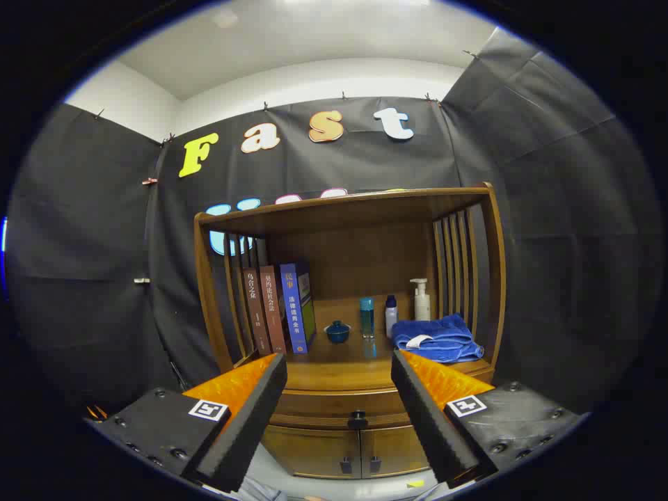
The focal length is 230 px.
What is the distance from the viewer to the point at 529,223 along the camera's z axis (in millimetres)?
648

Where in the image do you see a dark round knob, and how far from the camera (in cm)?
(358, 419), 30.3 cm

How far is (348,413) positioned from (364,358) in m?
0.168

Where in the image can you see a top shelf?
(346, 208)

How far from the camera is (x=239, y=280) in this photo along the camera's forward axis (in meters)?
0.516

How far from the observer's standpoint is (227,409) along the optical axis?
0.192 ft

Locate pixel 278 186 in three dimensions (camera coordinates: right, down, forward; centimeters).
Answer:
(-28.1, -37.8, 109.9)

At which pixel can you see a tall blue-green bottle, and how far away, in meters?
[367, 316], 0.591 meters

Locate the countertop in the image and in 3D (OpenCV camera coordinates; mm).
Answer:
[339, 372], at (10, 283, 401)

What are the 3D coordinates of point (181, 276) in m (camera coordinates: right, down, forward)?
(-0.846, 0.156, 1.059)

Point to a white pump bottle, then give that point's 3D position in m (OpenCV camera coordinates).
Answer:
(421, 300), at (0.238, 0.156, 0.575)

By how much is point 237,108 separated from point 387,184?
1.243 metres

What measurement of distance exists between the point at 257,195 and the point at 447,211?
0.925m

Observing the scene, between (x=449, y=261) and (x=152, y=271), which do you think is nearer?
(x=449, y=261)

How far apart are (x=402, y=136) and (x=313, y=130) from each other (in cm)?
50.2

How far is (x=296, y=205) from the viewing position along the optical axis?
0.360 metres

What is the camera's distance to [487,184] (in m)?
0.328

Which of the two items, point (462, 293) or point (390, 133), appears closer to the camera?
point (462, 293)

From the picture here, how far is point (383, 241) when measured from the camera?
0.692 meters

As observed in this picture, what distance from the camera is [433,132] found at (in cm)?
106.0

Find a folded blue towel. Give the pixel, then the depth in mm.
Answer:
(438, 338), 387 mm

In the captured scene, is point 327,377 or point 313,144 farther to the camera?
point 313,144

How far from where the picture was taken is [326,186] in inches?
42.63
